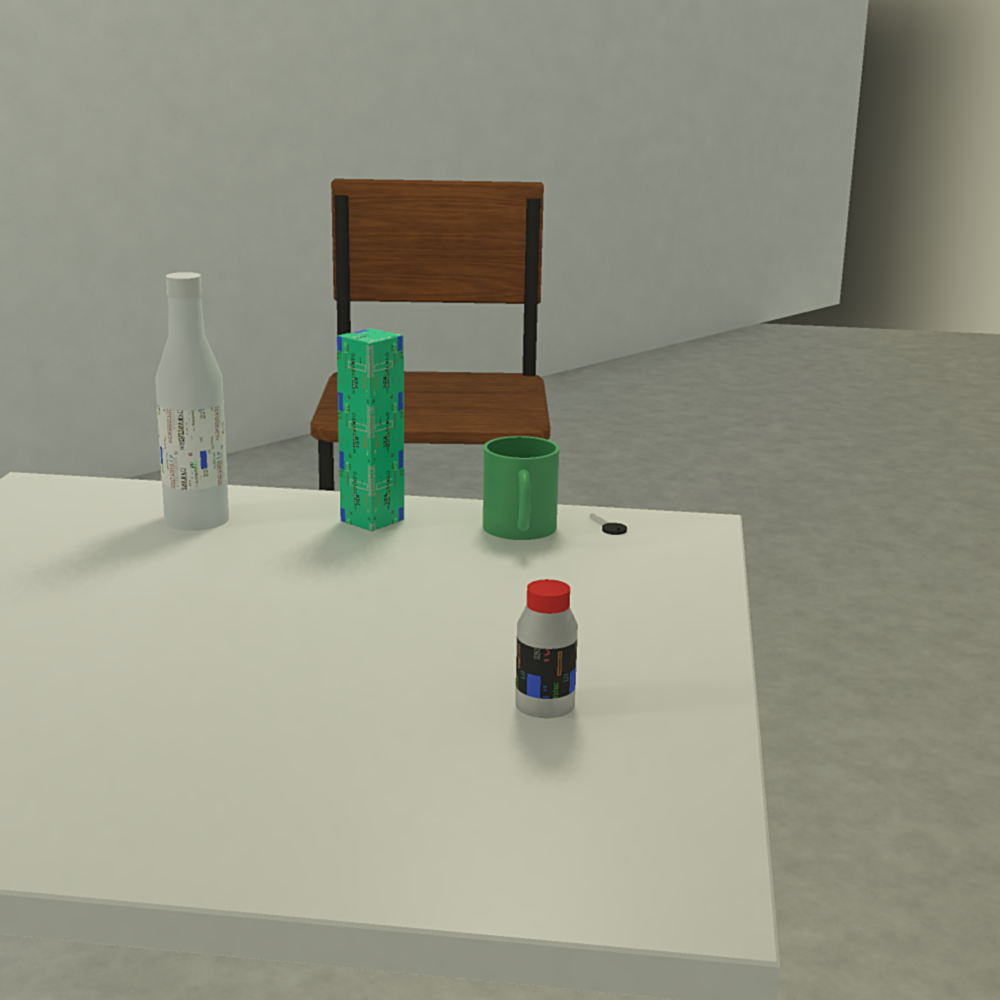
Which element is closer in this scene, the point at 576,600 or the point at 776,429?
the point at 576,600

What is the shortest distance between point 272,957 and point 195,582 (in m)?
0.484

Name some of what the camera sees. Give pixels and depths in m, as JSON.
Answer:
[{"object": "box", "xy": [371, 428], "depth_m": 1.313}, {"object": "key", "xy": [609, 526], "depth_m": 1.360}]

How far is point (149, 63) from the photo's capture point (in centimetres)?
351.3

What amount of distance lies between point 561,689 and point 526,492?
31.2 cm

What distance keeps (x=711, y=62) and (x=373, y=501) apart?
4.105 meters

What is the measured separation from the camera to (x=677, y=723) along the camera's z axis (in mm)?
1004

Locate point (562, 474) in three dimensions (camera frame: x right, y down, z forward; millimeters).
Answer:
(166, -68, 3850)

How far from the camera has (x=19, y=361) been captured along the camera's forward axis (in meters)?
3.461

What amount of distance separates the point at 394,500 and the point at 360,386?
11.8 centimetres

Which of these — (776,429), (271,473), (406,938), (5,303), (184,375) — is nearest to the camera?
(406,938)

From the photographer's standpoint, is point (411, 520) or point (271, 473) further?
point (271, 473)

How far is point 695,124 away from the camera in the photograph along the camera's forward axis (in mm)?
5074

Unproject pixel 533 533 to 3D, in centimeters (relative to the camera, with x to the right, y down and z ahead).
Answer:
(3.1, 3.1, 133.3)

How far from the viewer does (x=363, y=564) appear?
1270mm

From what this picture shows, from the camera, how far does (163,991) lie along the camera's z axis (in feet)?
6.066

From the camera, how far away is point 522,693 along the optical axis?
3.313 ft

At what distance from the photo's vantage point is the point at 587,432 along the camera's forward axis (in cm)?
422.0
